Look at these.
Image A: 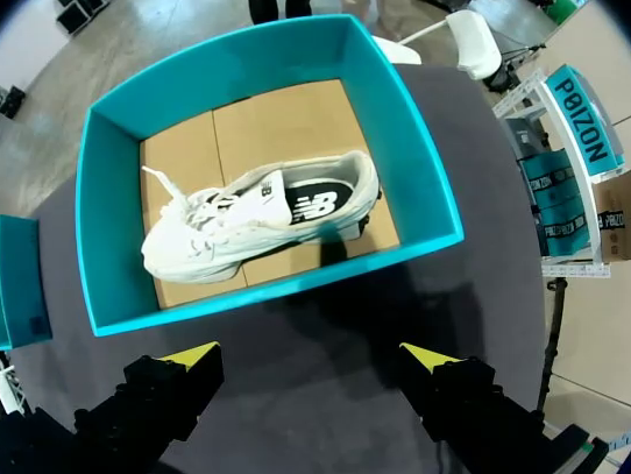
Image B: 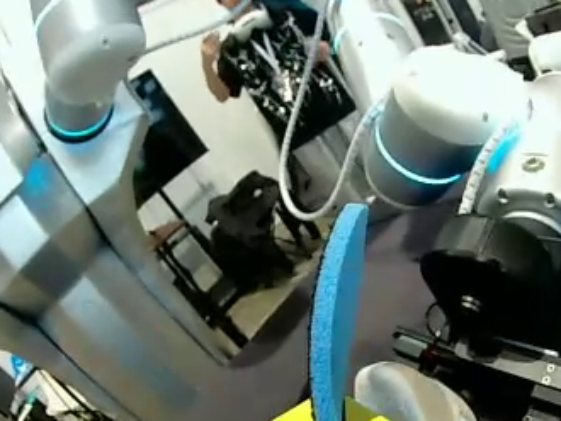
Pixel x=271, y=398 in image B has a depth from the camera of 331 millimetres.
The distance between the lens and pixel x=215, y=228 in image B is 2337 millimetres.
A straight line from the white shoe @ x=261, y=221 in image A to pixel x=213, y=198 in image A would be 76 millimetres long.
